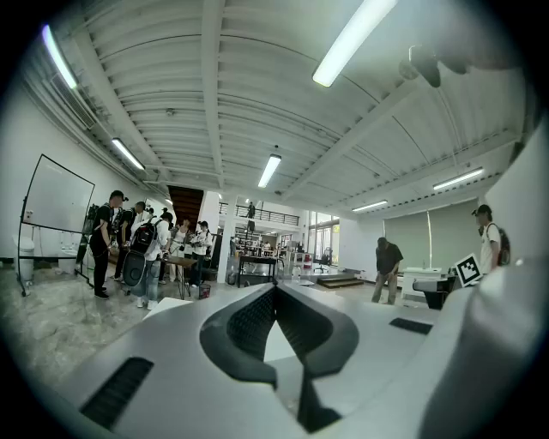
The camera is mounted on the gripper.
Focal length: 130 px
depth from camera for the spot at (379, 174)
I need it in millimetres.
2287 millimetres
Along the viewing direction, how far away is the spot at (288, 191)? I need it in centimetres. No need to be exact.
364 centimetres
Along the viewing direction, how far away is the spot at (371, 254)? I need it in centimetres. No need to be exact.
440 centimetres
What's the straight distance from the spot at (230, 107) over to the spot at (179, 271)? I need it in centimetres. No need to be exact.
360 centimetres
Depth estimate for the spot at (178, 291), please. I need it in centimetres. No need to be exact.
211 centimetres
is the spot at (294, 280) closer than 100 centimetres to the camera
no
